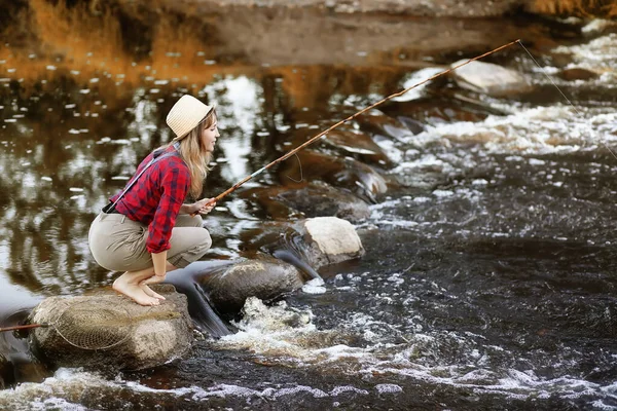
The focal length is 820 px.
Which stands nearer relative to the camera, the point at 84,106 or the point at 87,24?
the point at 84,106

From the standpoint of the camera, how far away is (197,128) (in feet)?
15.3

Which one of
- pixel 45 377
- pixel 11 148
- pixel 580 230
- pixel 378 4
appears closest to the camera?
pixel 45 377

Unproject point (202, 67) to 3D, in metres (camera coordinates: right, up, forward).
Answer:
(-1.71, 2.23, 13.27)

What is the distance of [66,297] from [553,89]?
9323mm

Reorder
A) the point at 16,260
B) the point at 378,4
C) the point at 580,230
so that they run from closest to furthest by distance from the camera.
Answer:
the point at 16,260
the point at 580,230
the point at 378,4

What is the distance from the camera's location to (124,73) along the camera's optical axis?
12703 millimetres

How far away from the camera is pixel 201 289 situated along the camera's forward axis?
5906 mm

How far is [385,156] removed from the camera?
31.5 ft

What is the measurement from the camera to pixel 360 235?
7297 mm

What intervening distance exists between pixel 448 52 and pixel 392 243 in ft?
27.0

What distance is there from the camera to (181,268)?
5.73 meters

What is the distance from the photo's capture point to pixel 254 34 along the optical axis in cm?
1606

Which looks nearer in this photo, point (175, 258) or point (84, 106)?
point (175, 258)

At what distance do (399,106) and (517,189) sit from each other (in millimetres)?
3301

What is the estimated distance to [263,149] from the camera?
31.2 feet

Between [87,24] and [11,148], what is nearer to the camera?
[11,148]

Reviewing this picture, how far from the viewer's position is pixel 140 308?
5078mm

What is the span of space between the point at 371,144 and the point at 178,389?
18.7 ft

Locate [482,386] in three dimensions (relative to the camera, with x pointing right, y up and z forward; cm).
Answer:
(101, -105, 477)

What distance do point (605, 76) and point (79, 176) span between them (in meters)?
8.85

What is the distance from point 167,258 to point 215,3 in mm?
14716

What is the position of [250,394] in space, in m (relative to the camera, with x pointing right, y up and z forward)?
(-0.33, -1.07, 4.70)
